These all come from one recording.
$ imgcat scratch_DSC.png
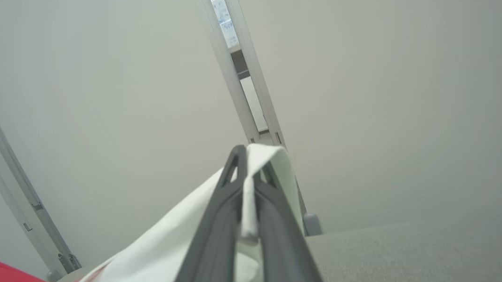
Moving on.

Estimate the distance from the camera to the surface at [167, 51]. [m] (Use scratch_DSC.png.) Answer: 0.62 metres
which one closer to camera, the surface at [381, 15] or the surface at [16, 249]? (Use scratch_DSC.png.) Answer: The surface at [381, 15]
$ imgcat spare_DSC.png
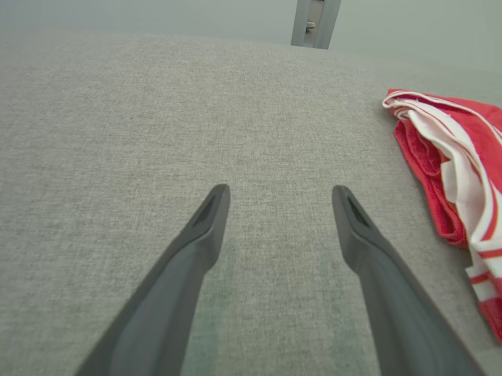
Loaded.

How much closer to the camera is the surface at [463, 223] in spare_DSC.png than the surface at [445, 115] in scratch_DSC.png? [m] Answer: 0.41 metres
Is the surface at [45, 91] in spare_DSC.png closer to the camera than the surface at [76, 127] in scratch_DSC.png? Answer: Yes
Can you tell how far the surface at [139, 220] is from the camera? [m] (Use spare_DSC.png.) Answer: 0.13 metres
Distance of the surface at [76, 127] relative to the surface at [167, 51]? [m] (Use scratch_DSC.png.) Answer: 0.44 metres
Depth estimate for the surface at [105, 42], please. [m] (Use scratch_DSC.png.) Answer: 0.65 metres
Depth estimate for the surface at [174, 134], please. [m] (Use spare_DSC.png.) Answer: 0.17 metres
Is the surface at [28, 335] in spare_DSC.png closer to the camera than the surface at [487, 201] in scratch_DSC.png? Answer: Yes
